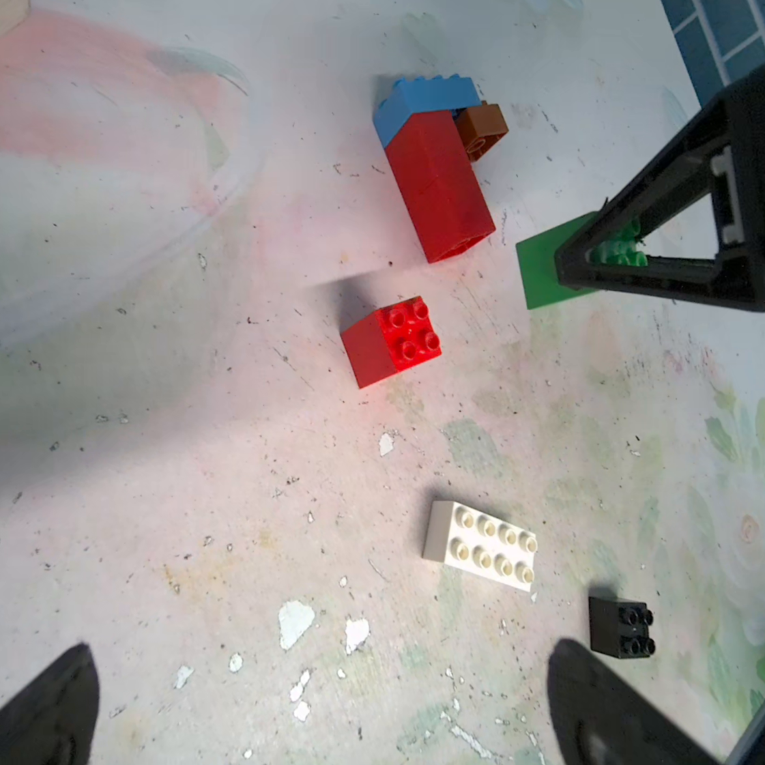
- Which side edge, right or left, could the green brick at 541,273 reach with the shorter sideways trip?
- right
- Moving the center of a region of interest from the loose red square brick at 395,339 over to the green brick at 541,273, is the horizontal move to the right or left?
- right
